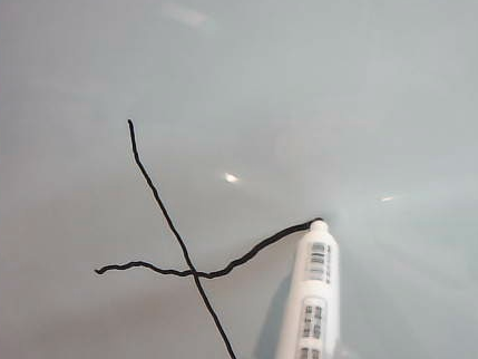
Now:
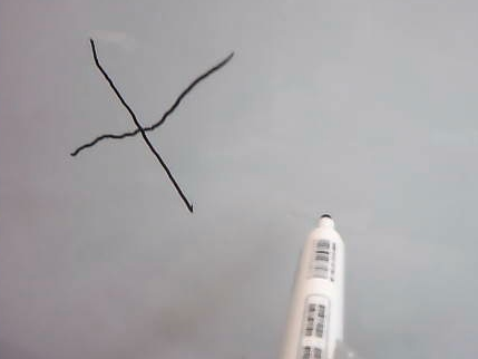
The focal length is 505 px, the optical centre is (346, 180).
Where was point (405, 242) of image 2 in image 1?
out of view
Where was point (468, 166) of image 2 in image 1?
out of view
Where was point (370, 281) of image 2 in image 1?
out of view
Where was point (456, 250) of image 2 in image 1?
out of view
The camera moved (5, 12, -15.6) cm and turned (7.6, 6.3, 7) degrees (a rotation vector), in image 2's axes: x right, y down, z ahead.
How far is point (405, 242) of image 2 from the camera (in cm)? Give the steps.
Match in image 1: out of view, so can't triangulate
Depth by eye ≈ 32.7 cm
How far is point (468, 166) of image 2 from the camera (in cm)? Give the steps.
Match in image 1: out of view, so can't triangulate
Depth by eye ≈ 31.0 cm
